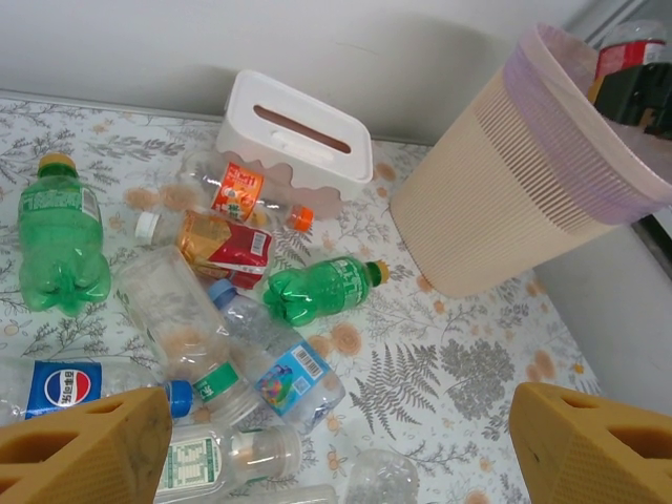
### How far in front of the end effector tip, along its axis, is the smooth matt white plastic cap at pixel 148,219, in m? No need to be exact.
0.30 metres

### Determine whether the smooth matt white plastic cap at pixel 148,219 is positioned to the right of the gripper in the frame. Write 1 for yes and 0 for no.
0

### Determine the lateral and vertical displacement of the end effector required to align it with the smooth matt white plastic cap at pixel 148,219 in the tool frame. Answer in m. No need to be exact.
left by 0.18 metres / down by 0.07 metres

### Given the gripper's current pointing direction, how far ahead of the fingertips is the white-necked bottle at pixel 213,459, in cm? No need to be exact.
14 centimetres

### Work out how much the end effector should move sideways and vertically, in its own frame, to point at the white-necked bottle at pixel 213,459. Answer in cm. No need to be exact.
left by 9 centimetres / down by 19 centimetres

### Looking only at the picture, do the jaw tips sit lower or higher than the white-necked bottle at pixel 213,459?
higher

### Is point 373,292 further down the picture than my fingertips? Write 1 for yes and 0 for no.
0

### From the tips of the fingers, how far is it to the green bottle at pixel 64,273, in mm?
297 millimetres

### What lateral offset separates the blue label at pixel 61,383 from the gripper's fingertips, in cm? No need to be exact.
left by 19 centimetres

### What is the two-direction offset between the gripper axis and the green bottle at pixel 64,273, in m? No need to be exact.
left by 0.21 metres / down by 0.08 metres

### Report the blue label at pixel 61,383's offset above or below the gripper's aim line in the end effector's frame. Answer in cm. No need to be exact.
down by 13 centimetres

